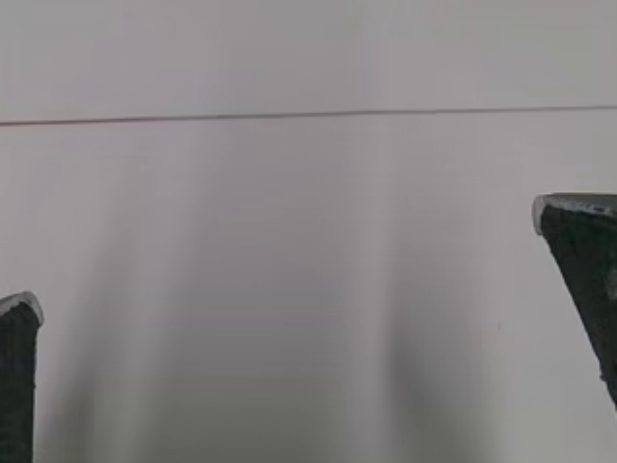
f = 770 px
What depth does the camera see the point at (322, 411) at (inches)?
7.1
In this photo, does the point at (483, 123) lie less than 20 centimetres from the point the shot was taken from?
no
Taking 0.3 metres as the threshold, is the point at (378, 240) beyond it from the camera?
no
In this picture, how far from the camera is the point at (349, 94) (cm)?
26.0
